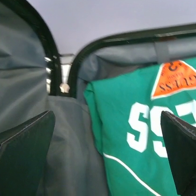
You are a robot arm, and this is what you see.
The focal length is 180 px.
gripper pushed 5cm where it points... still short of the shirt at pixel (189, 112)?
yes
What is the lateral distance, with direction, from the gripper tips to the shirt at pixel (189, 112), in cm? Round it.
right by 12
